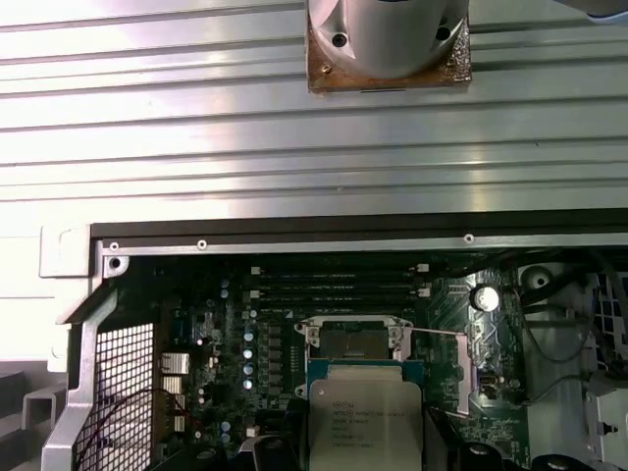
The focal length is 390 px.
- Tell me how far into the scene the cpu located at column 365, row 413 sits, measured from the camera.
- About 15.4 centimetres.
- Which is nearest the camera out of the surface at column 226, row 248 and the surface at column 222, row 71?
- The surface at column 226, row 248.
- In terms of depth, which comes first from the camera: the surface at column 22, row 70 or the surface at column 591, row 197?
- The surface at column 591, row 197.
